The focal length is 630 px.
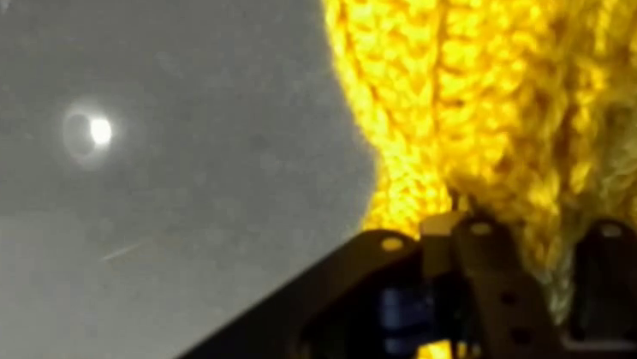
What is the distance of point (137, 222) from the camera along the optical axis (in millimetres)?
369

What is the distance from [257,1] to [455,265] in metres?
0.214

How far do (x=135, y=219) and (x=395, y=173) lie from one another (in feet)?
0.820

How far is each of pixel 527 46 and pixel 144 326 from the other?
31.7 cm

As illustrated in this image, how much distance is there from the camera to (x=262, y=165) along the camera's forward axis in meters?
0.318

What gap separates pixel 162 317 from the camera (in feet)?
1.231

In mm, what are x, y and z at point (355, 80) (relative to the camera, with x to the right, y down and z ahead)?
(9, -23, 148)

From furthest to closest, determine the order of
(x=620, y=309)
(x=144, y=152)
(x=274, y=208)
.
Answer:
(x=144, y=152)
(x=274, y=208)
(x=620, y=309)

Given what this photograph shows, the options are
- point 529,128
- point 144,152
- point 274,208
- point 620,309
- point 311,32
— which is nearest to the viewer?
point 620,309

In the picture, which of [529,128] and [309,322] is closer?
[309,322]

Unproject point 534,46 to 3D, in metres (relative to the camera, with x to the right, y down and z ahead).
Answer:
(0.044, -0.027, 0.123)

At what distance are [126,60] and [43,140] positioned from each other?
83 mm

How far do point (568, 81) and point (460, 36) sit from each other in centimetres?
2.5

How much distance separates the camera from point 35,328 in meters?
0.433

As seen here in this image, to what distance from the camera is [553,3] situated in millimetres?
121

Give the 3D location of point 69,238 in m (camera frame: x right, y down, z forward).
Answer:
(-0.146, 0.034, 0.399)

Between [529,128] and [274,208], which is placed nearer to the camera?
[529,128]

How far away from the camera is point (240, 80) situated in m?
0.314

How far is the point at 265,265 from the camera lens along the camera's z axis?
331mm

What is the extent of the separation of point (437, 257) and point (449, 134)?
28 mm

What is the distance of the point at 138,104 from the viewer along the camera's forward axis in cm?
35.0

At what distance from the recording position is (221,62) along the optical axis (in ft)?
1.041

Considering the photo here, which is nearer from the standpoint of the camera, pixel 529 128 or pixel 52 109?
pixel 529 128
